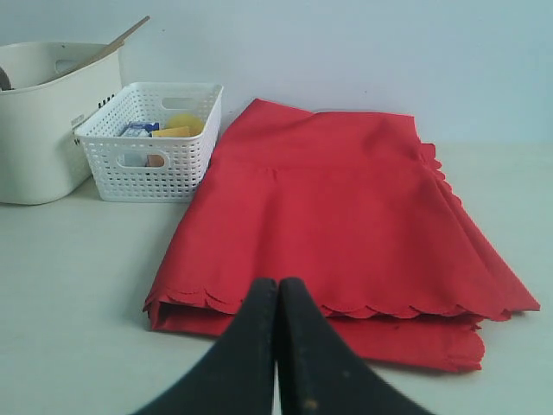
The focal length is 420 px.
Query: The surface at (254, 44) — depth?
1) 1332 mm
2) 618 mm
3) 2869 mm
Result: 2)
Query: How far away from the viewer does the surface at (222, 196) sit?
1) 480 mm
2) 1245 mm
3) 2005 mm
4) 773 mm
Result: 1)
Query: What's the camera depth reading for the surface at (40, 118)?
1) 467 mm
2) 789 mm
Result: 1)
